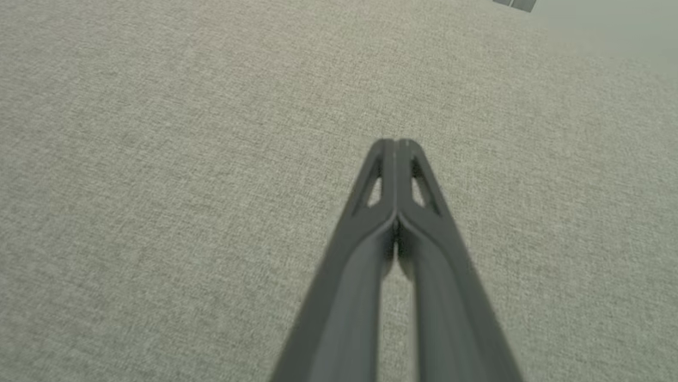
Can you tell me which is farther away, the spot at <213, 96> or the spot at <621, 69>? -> The spot at <621, 69>
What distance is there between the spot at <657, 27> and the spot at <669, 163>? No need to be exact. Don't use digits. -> Sixty centimetres
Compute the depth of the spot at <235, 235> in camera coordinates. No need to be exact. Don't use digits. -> Nineteen centimetres
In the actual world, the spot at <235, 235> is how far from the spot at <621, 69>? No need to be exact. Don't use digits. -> Thirty-five centimetres
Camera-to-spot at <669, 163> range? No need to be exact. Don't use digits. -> Twenty-five centimetres
